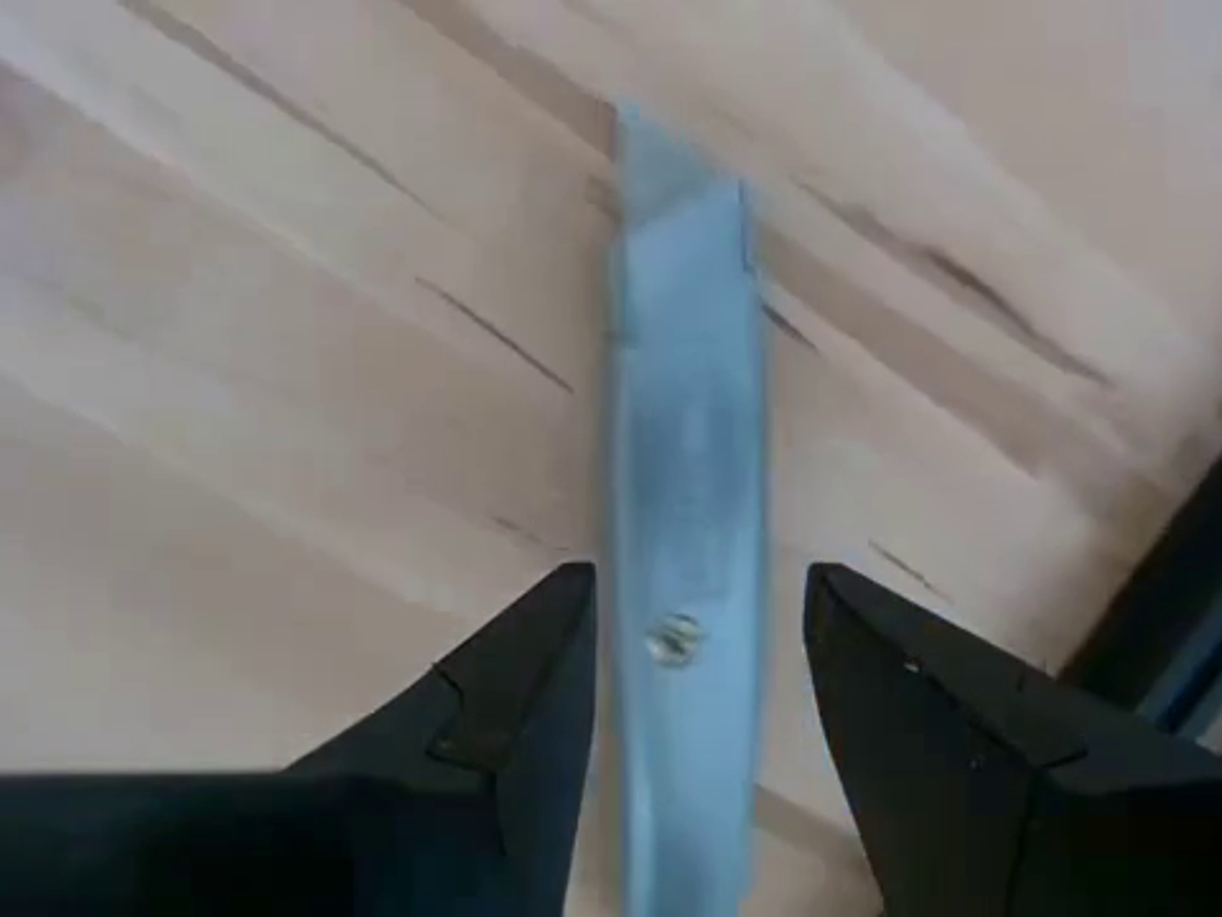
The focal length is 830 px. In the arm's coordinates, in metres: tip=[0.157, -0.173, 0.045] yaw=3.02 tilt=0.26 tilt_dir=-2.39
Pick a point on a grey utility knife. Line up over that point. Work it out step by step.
Grey utility knife: pixel (678, 485)
Going straight down, the gripper lands at: (652, 525)
Offset right in the image ~ 0.005 m
Offset up in the image ~ 0.007 m
Image right, in the arm's axes = (cos(yaw), sin(yaw)) = (cos(3.02), sin(3.02)) = (-0.993, 0.121)
Image up, in the arm's axes = (-sin(yaw), cos(yaw)) = (-0.121, -0.993)
Move = offset right * image right + offset up * image up = 0.005 * (-0.993, 0.121) + 0.007 * (-0.121, -0.993) = (-0.006, -0.006) m
Target = tip + move = (0.157, -0.173) + (-0.006, -0.006) = (0.151, -0.179) m
Distance to move = sqrt((-0.006)**2 + (-0.006)**2) = 0.008 m
Lined up already (within 0.02 m)? 0.008 < 0.02, so yes
